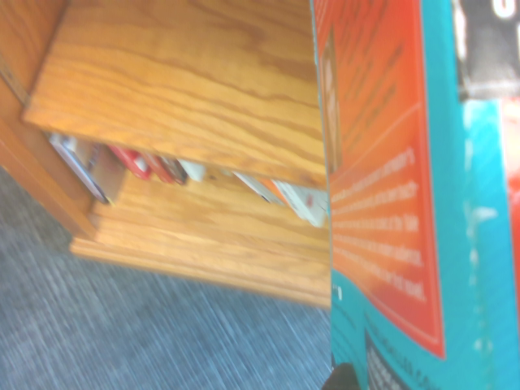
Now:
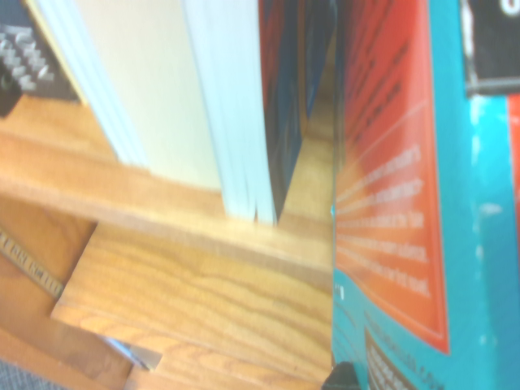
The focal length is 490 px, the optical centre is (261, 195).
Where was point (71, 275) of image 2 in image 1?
[35, 87]
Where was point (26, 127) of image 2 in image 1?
out of view
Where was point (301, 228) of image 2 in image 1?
out of view
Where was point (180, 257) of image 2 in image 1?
[128, 70]
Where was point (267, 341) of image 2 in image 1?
[205, 131]
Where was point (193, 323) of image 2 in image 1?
[144, 120]
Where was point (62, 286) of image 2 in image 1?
[27, 94]
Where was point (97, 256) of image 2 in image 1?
[56, 71]
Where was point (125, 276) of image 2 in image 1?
[82, 86]
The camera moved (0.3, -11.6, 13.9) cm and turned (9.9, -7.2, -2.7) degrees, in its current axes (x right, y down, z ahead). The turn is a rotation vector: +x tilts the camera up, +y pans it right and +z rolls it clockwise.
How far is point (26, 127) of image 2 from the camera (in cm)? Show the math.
Same point in image 1: out of view, so can't triangulate
Depth: about 20.6 cm
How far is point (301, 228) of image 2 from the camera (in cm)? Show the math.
Same point in image 1: out of view, so can't triangulate
Depth: about 18.6 cm
